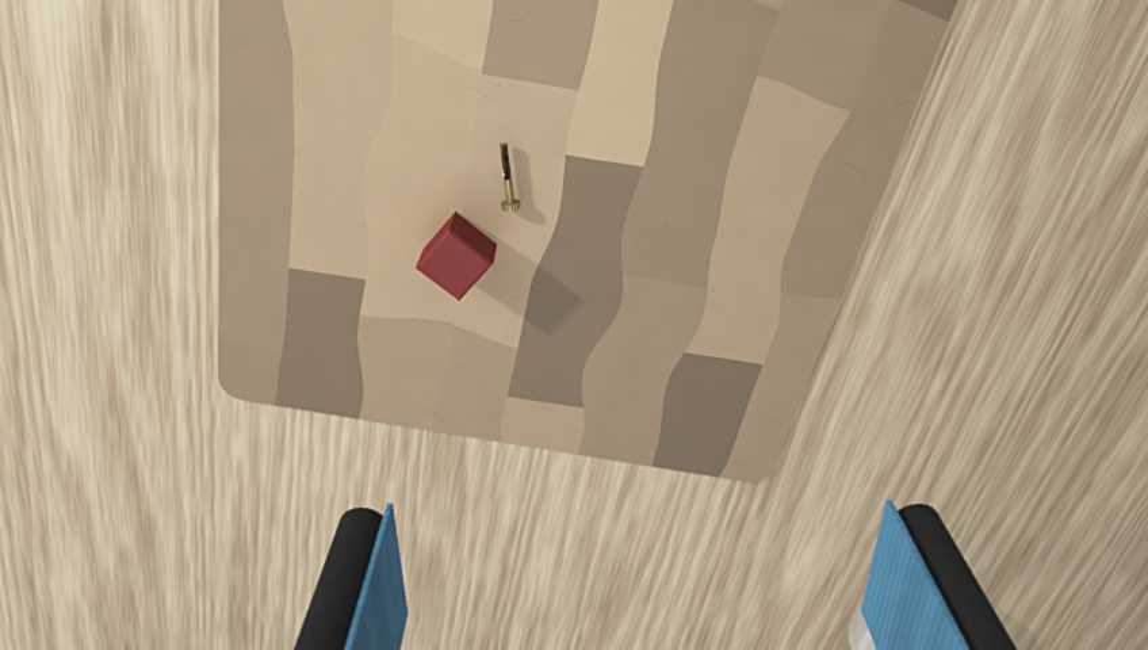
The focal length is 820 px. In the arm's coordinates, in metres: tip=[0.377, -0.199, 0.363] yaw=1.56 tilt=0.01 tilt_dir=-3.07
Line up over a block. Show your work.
Block: at (456, 256)
Spot straight below the gripper: (591, 112)
Offset right in the picture ≈ -0.065 m
Offset up in the picture ≈ -0.062 m
Picture right, in the arm's axes = (cos(yaw), sin(yaw)) = (cos(1.56), sin(1.56)) = (0.011, 1.000)
Picture up, in the arm's axes = (-sin(yaw), cos(yaw)) = (-1.000, 0.011)
Move = offset right × picture right + offset up × picture up = -0.065 × (0.011, 1.000) + (-0.062) × (-1.000, 0.011) = (0.061, -0.066) m
Goal = tip + move = (0.377, -0.199) + (0.061, -0.066) = (0.438, -0.265) m
Length of the move = √(0.061² + (-0.066)²) = 0.090 m
Lined up to begin with (within 0.02 m)? 0.090 ≥ 0.02, so no
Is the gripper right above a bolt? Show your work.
Bolt: at (511, 199)
Spot straight below the gripper: (591, 112)
Offset right in the picture ≈ -0.040 m
Offset up in the picture ≈ -0.040 m
Picture right, in the arm's axes = (cos(yaw), sin(yaw)) = (cos(1.56), sin(1.56)) = (0.011, 1.000)
Picture up, in the arm's axes = (-sin(yaw), cos(yaw)) = (-1.000, 0.011)
Move = offset right × picture right + offset up × picture up = -0.040 × (0.011, 1.000) + (-0.040) × (-1.000, 0.011) = (0.040, -0.040) m
Goal = tip + move = (0.377, -0.199) + (0.040, -0.040) = (0.417, -0.239) m
Length of the move = √(0.040² + (-0.040)²) = 0.057 m
Lined up (within 0.02 m)? 0.057 ≥ 0.02, so no
